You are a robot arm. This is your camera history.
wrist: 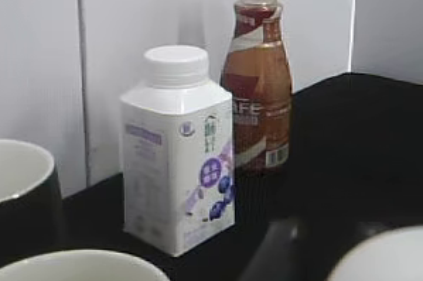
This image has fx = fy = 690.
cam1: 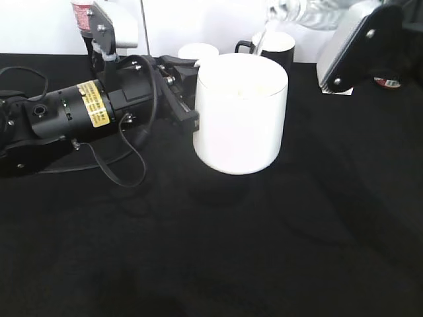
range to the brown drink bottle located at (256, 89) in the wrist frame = 56.7 cm
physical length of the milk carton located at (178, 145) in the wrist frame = 14.0 cm
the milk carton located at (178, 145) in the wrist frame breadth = 7.4 cm
